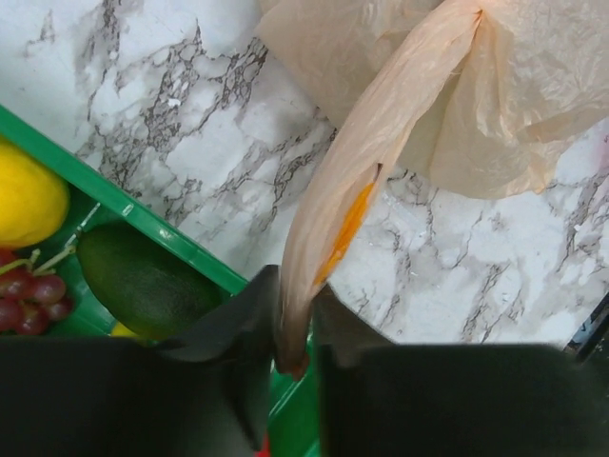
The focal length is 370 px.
Compared with the jaws, the bag @ column 493, row 83 is off to the right.
In this image, the green fruit @ column 155, row 294 sits on the gripper's left.
Ignoring sideways offset, the bag @ column 493, row 83 is ahead of the fingertips along the approach axis by 0.084 m.
The forward offset of the green fruit @ column 155, row 294 from the gripper's fingertips along the tool axis is 0.028 m.
